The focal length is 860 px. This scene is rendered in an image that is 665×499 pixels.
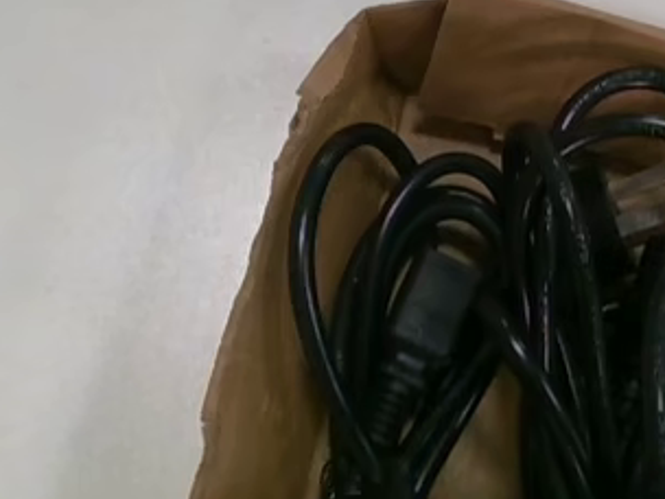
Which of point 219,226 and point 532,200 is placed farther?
point 219,226

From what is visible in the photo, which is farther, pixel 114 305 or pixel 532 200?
pixel 114 305

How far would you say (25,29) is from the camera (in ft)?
0.962

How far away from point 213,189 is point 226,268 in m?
0.026

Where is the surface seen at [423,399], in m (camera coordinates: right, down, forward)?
(0.025, 0.041, 0.239)

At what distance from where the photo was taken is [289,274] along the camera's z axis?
230 millimetres

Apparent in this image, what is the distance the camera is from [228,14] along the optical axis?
29.5 centimetres

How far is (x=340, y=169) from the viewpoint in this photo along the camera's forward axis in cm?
24.5

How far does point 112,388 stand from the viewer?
26.6 cm

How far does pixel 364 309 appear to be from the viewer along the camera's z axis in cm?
23.9

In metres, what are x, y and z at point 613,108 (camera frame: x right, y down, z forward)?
(0.083, -0.042, 0.244)

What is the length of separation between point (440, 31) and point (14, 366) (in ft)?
0.514

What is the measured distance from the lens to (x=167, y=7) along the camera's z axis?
296 mm

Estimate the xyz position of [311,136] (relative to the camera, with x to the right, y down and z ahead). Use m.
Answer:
(-0.005, -0.032, 0.241)

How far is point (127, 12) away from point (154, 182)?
61 mm

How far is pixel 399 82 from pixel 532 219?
7.9 cm

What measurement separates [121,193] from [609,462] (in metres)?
0.168

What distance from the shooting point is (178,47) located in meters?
0.292

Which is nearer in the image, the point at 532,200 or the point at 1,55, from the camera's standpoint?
the point at 532,200

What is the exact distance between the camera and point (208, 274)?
274mm

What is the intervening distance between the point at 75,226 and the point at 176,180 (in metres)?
0.033
